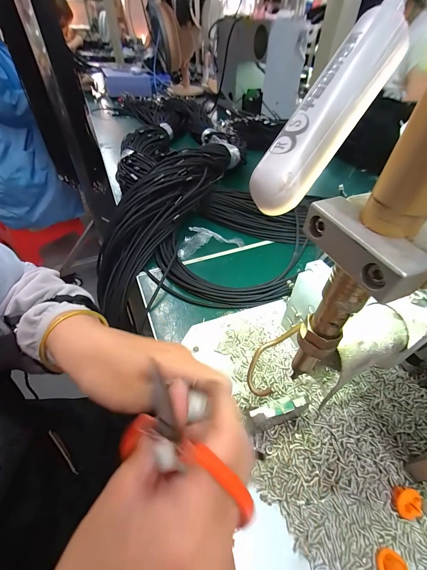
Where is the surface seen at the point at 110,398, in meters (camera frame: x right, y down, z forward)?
(-0.066, 0.072, 0.167)

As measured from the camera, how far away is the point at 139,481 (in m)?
0.122

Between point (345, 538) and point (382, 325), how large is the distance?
0.156m

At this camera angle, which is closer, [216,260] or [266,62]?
[216,260]

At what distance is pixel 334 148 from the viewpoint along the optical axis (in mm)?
98

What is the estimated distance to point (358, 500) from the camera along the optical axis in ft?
0.623

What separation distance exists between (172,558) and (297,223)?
1.379ft

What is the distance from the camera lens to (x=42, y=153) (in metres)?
1.135

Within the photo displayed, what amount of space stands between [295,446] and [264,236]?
310 mm

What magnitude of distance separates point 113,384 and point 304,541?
0.170 metres

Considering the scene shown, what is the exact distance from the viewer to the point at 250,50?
81.7 centimetres

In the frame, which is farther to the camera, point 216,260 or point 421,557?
point 216,260

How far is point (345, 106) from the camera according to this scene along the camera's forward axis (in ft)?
0.303

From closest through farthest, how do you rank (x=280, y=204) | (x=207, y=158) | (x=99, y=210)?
(x=280, y=204)
(x=207, y=158)
(x=99, y=210)

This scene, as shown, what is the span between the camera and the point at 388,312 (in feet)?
0.486

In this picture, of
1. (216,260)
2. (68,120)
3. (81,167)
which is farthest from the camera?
(81,167)

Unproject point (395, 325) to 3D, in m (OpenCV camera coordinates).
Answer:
(0.107, 0.023, 0.145)

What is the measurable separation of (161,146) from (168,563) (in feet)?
2.391

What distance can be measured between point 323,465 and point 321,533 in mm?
40

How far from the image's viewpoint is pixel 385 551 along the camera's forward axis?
17.1cm

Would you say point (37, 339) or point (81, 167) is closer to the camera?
point (37, 339)

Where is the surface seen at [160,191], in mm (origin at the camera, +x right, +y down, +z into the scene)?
(-81, -146, 393)

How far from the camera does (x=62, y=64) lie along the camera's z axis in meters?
0.843
